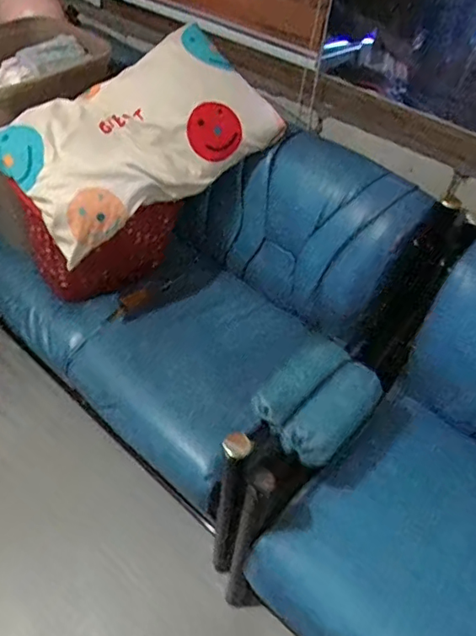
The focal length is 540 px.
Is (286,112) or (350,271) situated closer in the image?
(350,271)

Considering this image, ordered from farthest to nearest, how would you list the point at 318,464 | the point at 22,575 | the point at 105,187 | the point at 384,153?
1. the point at 384,153
2. the point at 22,575
3. the point at 105,187
4. the point at 318,464

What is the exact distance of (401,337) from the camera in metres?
1.305

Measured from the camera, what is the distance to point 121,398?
128.4 cm

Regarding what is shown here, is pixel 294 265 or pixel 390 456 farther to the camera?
pixel 294 265

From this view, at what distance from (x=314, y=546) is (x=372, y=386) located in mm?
336

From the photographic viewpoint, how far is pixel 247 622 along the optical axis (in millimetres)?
1311

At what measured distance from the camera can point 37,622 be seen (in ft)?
4.161

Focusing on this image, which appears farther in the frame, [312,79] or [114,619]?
[312,79]

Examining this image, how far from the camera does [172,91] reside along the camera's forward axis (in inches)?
51.83

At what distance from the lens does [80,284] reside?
143.7 centimetres

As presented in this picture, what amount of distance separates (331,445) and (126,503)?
2.221ft

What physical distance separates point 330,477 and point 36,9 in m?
1.538

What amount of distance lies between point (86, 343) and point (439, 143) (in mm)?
1010

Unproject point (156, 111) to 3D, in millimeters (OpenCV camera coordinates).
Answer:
(-201, -508, 1321)

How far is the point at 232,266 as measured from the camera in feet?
4.937

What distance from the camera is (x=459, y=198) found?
4.221ft

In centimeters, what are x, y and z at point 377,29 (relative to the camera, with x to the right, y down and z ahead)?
(51.7, -106.4, 198.7)

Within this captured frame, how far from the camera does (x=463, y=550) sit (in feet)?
3.724

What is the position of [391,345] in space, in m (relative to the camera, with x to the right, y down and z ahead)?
(0.370, 0.065, 1.321)

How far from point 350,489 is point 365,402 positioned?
0.201 metres

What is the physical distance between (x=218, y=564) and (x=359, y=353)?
0.629m

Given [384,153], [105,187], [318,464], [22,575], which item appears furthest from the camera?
[384,153]
